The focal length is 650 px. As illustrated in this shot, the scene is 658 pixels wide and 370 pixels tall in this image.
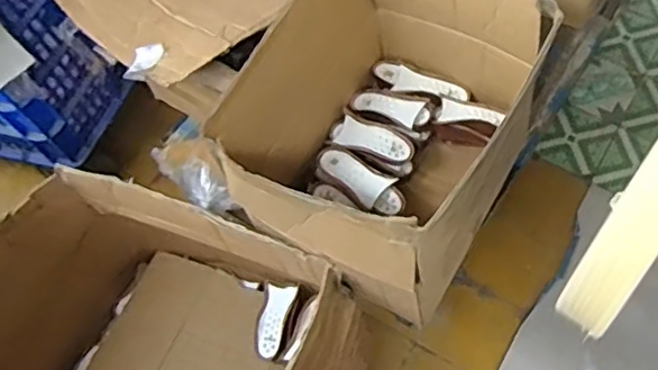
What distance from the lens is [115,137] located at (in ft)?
6.413

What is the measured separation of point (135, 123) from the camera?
1973mm

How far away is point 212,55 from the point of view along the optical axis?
1235mm

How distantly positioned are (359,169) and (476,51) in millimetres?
349

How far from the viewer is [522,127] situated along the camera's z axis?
4.583ft

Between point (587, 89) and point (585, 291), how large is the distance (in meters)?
1.379

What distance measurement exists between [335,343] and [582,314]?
67.6cm

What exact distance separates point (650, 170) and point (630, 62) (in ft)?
4.775

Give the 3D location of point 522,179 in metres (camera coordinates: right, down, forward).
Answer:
(0.537, -0.015, 1.725)

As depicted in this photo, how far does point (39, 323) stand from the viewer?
1.470m

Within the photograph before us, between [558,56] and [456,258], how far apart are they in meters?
0.663

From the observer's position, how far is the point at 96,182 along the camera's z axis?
133.6cm

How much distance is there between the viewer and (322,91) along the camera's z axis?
134.9 centimetres

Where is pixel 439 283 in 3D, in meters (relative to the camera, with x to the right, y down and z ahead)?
(0.211, 0.185, 1.194)

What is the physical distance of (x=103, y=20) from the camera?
4.461 feet

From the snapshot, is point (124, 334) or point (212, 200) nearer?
point (212, 200)

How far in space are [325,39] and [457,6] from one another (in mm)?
261

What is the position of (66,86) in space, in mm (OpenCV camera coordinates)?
(-599, -231, 1674)

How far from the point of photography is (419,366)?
5.134ft
